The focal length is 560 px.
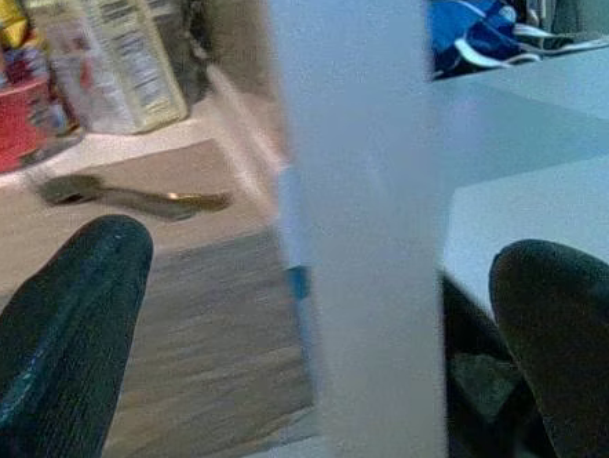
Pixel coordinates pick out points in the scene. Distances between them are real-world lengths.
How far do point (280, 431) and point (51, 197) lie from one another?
266 millimetres

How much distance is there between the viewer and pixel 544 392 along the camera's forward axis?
0.089 meters

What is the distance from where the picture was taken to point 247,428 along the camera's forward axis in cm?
42.6

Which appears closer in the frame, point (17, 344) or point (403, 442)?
point (17, 344)

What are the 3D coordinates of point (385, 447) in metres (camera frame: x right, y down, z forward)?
(0.066, 0.179, 0.468)

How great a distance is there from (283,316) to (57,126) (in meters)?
0.425

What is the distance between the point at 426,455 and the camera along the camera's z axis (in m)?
0.483

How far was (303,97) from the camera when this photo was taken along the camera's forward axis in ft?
1.058

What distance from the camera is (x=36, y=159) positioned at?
0.597 m

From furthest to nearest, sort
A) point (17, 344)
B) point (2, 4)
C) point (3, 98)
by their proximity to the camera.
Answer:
point (2, 4), point (3, 98), point (17, 344)

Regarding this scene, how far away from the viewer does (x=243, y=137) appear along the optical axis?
0.490 meters

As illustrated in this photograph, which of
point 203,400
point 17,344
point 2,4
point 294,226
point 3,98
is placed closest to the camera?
point 17,344

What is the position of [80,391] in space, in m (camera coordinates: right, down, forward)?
(-0.028, 0.021, 0.071)

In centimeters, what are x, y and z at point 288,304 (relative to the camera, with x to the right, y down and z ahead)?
(-1.1, 5.0, 38.1)

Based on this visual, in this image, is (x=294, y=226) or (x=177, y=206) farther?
(x=177, y=206)

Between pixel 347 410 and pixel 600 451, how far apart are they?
38.1 centimetres

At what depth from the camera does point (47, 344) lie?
64 millimetres

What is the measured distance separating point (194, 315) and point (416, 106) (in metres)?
0.193

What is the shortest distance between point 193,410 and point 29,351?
36.5cm

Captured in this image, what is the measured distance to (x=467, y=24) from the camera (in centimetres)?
101.9

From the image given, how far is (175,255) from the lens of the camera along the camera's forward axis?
0.348 m

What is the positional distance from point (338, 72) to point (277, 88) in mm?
37

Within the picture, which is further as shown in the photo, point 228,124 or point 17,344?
point 228,124
